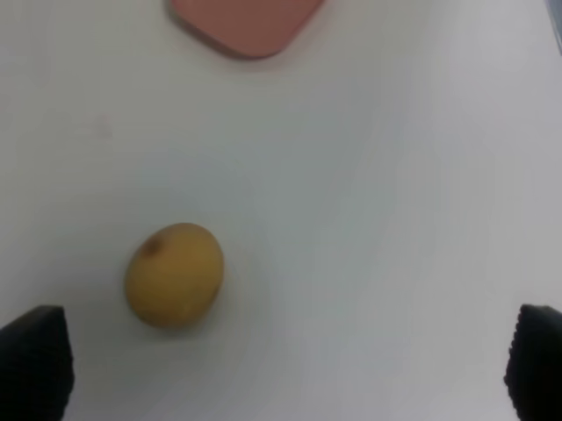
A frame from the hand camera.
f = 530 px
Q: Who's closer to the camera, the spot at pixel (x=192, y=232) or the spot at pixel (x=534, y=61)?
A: spot at pixel (x=192, y=232)
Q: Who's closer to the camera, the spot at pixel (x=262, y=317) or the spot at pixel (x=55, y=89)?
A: spot at pixel (x=262, y=317)
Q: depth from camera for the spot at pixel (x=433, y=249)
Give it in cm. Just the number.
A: 40.4
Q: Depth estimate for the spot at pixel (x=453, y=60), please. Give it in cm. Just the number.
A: 46.3
